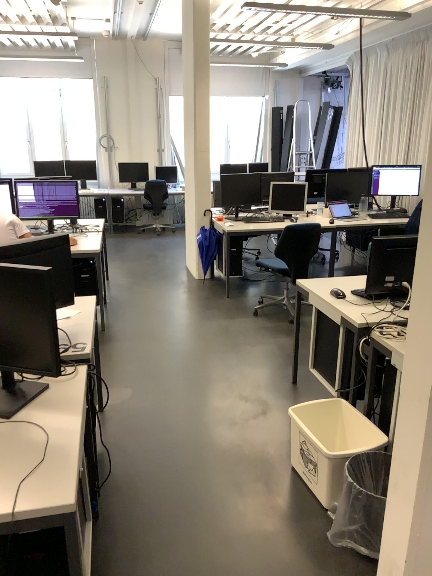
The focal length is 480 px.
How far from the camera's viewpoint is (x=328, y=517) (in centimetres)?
208

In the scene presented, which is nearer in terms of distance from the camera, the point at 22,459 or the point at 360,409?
the point at 22,459

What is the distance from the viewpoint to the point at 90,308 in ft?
8.09

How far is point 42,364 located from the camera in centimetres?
156

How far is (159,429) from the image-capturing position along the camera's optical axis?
2705mm

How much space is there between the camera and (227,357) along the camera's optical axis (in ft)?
12.0

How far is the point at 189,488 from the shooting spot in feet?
7.39

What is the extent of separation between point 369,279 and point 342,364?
0.50m

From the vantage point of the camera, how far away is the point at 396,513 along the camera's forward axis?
60.2 inches

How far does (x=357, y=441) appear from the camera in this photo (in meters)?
2.22

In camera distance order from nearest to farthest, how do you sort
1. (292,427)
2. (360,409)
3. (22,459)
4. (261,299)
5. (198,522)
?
(22,459) < (198,522) < (292,427) < (360,409) < (261,299)

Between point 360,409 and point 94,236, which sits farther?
point 94,236

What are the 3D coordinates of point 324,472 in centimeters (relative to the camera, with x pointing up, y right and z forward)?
(-84, 48, 211)

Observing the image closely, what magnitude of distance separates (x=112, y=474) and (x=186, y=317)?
2238mm

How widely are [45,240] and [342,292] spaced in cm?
168

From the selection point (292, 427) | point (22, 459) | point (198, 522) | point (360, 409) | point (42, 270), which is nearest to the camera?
point (22, 459)

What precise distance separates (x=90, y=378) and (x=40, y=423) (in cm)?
31

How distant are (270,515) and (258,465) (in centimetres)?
33

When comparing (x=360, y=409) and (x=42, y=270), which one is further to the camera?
(x=360, y=409)

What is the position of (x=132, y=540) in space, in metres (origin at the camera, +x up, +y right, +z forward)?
(-1.06, -0.34, 1.97)

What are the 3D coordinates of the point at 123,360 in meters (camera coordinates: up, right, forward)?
(-0.58, -0.68, 3.57)

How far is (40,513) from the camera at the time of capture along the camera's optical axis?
3.87ft

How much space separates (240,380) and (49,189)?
8.49 feet
